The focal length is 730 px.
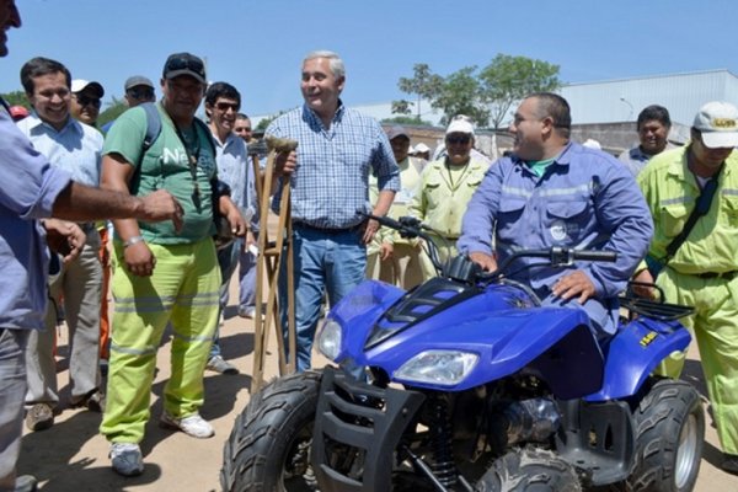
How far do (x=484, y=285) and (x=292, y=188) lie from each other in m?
1.81

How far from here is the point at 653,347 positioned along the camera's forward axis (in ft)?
11.5

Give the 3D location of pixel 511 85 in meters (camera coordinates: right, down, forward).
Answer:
(14.80, -16.73, 76.25)

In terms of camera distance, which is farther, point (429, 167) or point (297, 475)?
point (429, 167)

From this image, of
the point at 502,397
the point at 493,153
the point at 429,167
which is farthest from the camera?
the point at 493,153

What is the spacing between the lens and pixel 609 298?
357 centimetres

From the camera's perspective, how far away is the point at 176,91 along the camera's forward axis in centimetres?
404

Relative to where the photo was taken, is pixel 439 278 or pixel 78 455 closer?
pixel 439 278

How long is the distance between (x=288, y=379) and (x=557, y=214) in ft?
5.00

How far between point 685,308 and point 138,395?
294 centimetres

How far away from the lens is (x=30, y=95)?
4641 mm

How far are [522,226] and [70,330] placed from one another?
3058 mm

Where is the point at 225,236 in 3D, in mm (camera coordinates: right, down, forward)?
(-871, -56, 4449)

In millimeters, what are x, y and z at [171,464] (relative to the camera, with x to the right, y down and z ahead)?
(-1092, 1208, 4047)

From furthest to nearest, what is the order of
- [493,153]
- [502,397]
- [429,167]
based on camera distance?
[493,153] → [429,167] → [502,397]

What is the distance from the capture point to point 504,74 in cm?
7562

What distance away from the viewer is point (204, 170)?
13.7 feet

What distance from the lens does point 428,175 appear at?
6.71 metres

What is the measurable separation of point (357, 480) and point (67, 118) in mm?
3223

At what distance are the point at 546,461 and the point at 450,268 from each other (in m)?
0.90

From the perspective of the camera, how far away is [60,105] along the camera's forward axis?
4.56 metres

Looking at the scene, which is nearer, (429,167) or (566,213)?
(566,213)

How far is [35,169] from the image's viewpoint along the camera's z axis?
7.73 ft
